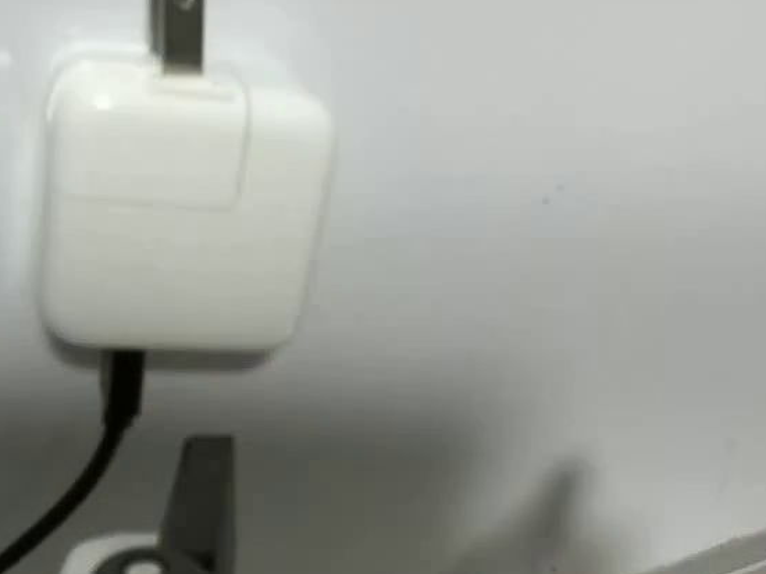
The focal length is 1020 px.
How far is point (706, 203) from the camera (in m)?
0.224
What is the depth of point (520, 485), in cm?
25.1
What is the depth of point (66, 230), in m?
0.156
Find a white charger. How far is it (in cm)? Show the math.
Pixel: (185, 149)
Endpoints: (46, 147), (330, 159)
Size in the image = √((330 - 46)² + (159 - 147)²) = 284 px
Physical size ≈ 4.4 cm
Distance = focal length · physical size / size in the image = 1020 · 4.4 / 284 = 15.8 cm
